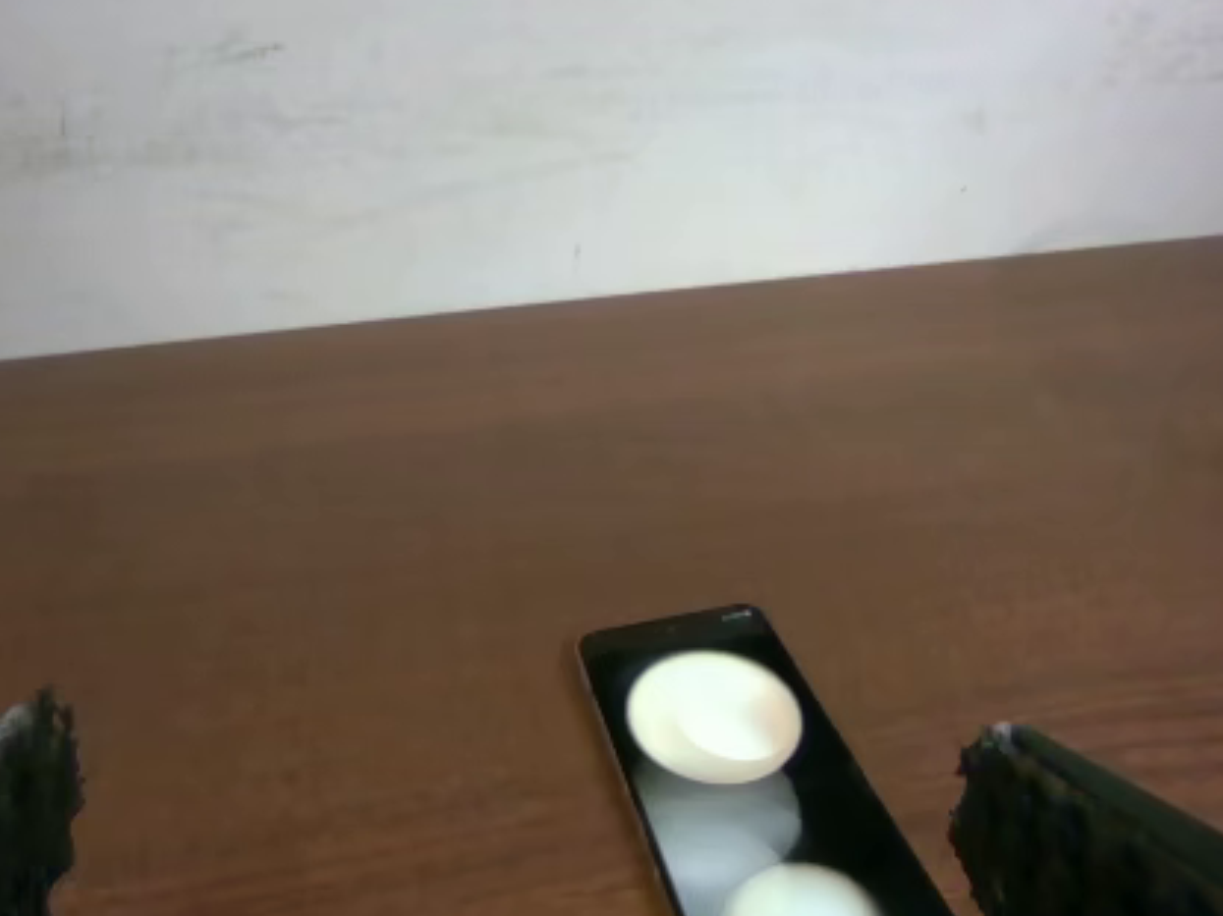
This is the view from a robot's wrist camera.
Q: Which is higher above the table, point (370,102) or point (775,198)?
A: point (370,102)
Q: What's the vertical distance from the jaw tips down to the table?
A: 6.7 inches
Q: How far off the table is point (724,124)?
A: 4.2 inches
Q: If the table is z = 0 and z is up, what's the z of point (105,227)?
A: 3.0 inches
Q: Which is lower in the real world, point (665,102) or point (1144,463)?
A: point (1144,463)
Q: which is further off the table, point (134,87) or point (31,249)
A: point (134,87)
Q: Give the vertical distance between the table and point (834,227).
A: 1.3 inches
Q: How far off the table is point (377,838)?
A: 0.0 inches
